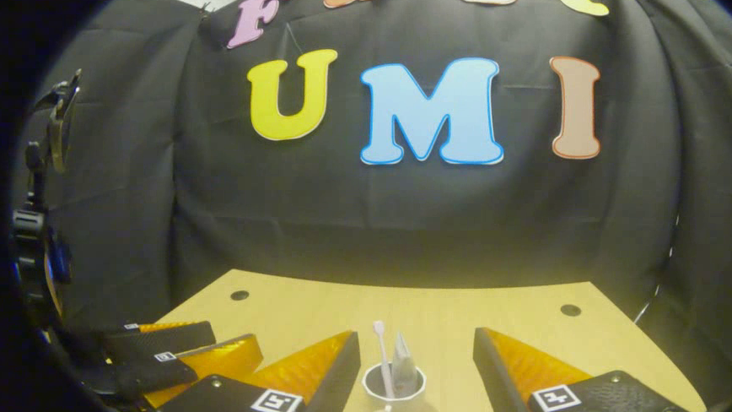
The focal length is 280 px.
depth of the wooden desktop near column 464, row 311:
56.8 cm
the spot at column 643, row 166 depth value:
43.2 cm
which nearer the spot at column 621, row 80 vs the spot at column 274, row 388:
the spot at column 274, row 388
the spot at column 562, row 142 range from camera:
51.6 cm
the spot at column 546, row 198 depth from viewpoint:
56.4 cm
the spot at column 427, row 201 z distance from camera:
67.0 cm
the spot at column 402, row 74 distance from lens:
64.0 cm
